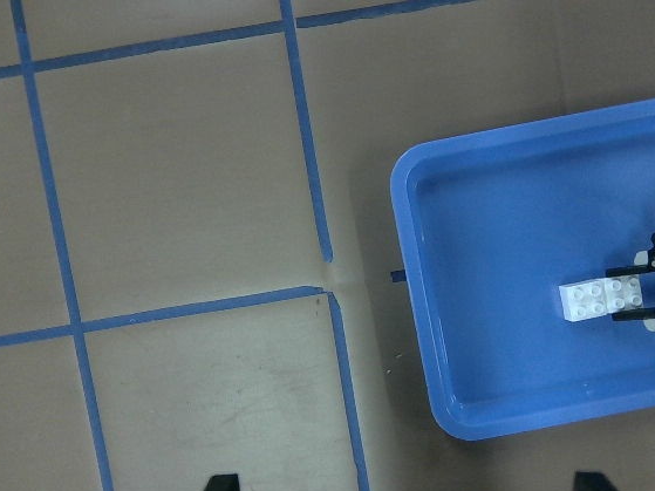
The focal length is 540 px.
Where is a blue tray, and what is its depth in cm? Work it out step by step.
Location: (511, 213)
Edges: (560, 118), (615, 411)
Size in the image = √((615 − 560)² + (411 − 118)²) = 298 px
True size ≈ 26.6 cm
Distance = focal length × true size ÷ size in the image = 540 × 26.6 ÷ 298 = 48.2 cm
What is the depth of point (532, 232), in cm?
50.6
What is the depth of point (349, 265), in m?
0.509
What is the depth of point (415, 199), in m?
0.501
